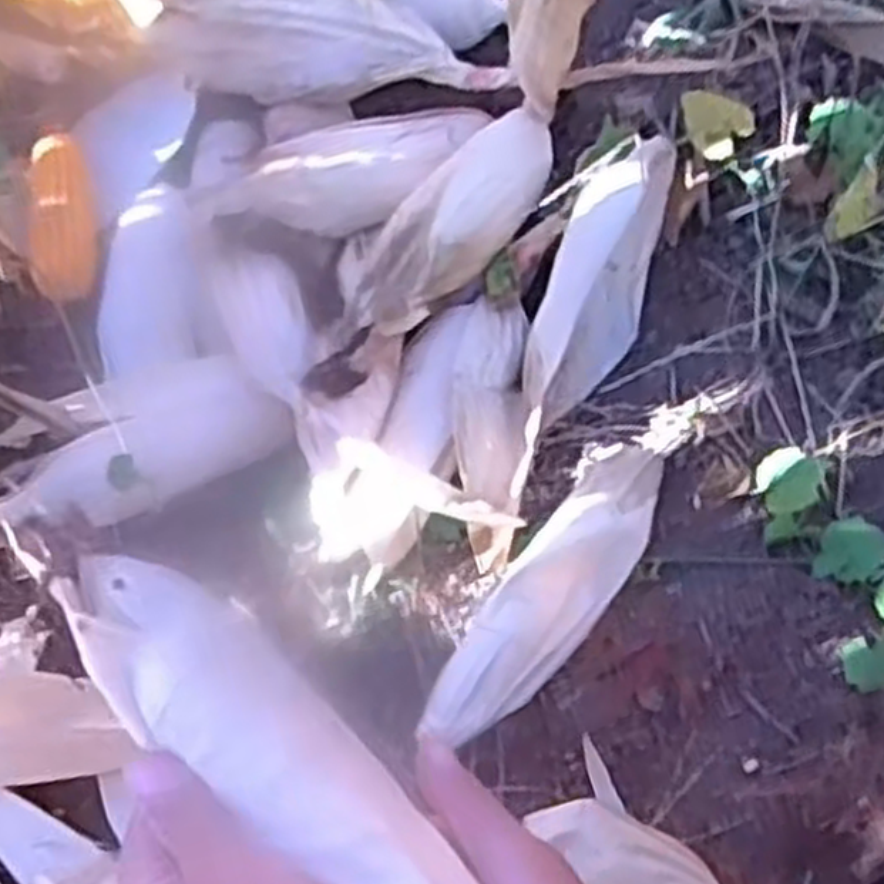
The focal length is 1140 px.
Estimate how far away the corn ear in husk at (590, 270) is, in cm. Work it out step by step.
Edges: (642, 142), (537, 439)
Physical size: about 21.8 cm
Apparent size = sqrt((642 - 537)^2 + (439 - 142)^2) = 315 px
Distance from the camera = focal length * physical size / apparent size = 1140 * 21.8 / 315 = 78.9 cm
